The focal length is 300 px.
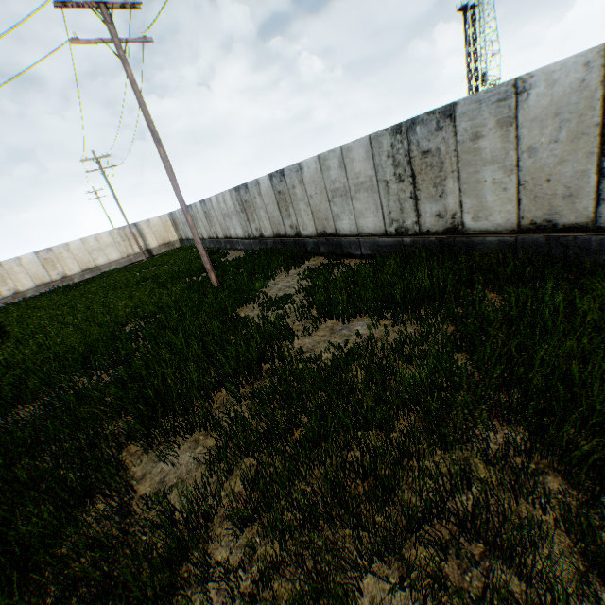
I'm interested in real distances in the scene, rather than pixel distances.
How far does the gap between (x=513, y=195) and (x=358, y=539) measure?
275 inches

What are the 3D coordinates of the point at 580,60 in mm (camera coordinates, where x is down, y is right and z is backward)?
(-3899, 4494, -4883)

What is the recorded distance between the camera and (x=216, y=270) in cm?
1614

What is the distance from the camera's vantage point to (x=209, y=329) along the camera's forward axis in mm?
7617

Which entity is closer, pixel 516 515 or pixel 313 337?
pixel 516 515

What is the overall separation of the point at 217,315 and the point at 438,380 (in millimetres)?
6968

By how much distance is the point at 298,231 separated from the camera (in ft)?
44.5

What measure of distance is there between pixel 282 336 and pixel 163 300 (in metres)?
7.12

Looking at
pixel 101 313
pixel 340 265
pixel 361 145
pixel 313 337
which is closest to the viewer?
pixel 313 337

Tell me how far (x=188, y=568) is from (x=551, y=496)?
139 inches

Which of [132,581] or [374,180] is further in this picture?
[374,180]

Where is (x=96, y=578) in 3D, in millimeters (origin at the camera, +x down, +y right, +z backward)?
(2537, -1893, -2785)

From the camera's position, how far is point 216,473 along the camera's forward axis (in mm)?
4027

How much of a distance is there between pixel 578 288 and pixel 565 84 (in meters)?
3.47

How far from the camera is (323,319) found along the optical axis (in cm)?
710

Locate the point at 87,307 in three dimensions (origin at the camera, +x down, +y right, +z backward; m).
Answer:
(0.25, -10.50, -14.77)

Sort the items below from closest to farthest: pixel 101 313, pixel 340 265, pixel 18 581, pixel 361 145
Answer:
pixel 18 581
pixel 361 145
pixel 340 265
pixel 101 313

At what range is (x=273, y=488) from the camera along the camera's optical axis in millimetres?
3371

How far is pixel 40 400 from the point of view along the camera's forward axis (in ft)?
23.4

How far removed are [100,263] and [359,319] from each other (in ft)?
103

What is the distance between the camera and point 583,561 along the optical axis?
2.18m

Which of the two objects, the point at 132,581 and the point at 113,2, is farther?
the point at 113,2

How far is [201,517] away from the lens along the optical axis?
350cm
